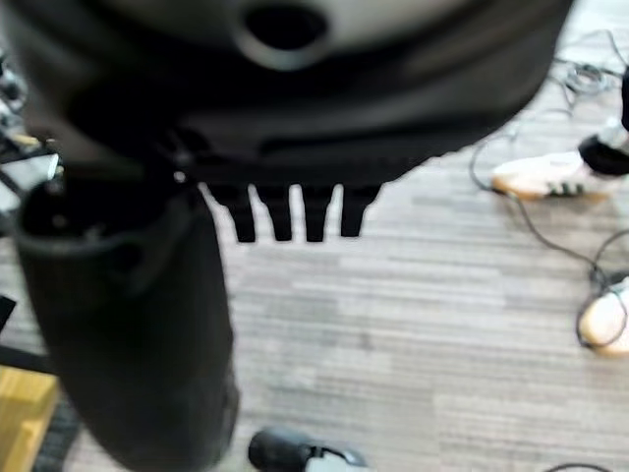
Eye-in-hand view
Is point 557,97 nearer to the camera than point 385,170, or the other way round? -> Point 385,170.
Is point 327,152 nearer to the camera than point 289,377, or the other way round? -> Point 327,152.
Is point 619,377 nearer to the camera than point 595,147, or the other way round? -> Point 619,377.
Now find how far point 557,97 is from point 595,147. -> 0.312 m.
